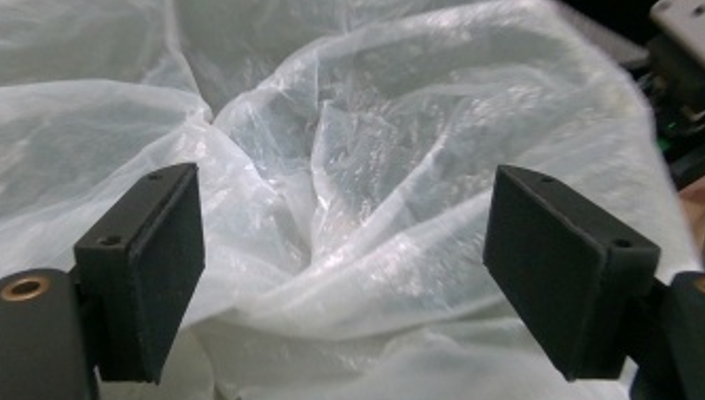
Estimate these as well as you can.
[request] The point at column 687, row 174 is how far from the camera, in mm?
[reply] It's 249 millimeters away.
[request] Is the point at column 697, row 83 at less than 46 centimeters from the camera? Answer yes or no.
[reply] yes
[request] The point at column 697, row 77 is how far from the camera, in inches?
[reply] I'd say 8.9 inches.
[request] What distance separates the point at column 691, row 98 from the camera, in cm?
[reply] That's 22.9 centimeters.
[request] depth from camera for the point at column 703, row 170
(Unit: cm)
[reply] The camera is 25.2 centimeters from the point at column 703, row 170.
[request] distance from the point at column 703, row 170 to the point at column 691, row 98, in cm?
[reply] 4.6 centimeters or so.
